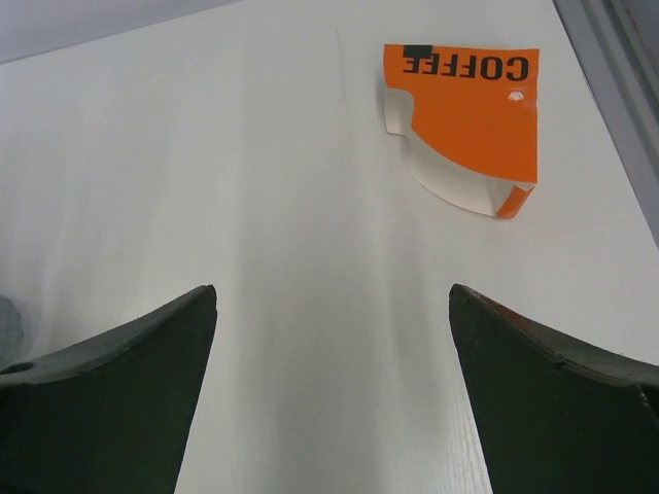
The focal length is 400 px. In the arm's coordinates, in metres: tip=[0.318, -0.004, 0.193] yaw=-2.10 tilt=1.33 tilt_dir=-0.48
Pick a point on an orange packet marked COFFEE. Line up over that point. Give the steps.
Orange packet marked COFFEE: pixel (465, 126)
Going straight down, the gripper lands at: (382, 368)
Error right in the image ≈ 0.079 m
Error up in the image ≈ 0.164 m
Image right, in the arm's axes = (cos(yaw), sin(yaw)) = (cos(-2.10), sin(-2.10)) = (-0.505, -0.863)
Image up, in the arm's axes = (-sin(yaw), cos(yaw)) = (0.863, -0.505)
Move = error right · image right + error up · image up = 0.079 · (-0.505, -0.863) + 0.164 · (0.863, -0.505) = (0.102, -0.151) m
New position = tip + move = (0.318, -0.004) + (0.102, -0.151) = (0.420, -0.155) m
Distance to move = √(0.102² + (-0.151)²) = 0.182 m
Lined up already (within 0.02 m)? 0.182 ≥ 0.02, so no
